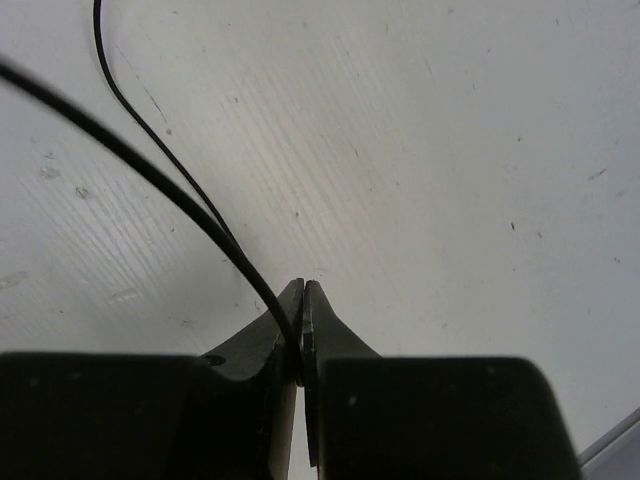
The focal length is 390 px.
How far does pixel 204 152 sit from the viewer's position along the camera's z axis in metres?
0.19

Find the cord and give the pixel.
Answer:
(181,195)

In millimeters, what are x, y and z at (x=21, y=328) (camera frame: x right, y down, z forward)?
(-140, 39, 181)

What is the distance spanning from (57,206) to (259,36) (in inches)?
4.79

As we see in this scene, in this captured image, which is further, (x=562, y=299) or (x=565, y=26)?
(x=562, y=299)

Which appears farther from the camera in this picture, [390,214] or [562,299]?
[562,299]

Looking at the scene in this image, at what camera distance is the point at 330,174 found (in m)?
0.20

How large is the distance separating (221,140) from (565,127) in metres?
0.20

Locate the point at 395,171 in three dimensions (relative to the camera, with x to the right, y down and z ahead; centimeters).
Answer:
(4.1, -4.1, 21.3)

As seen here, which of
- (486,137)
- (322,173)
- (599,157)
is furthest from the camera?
(599,157)

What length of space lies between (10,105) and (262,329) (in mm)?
158

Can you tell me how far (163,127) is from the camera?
18.0cm

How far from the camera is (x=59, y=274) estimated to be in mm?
181

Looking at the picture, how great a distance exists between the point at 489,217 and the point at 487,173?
0.086 feet

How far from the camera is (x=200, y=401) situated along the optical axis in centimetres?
3.3

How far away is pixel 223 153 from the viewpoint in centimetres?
18.9

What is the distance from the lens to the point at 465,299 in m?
0.24

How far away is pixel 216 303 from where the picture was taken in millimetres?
202
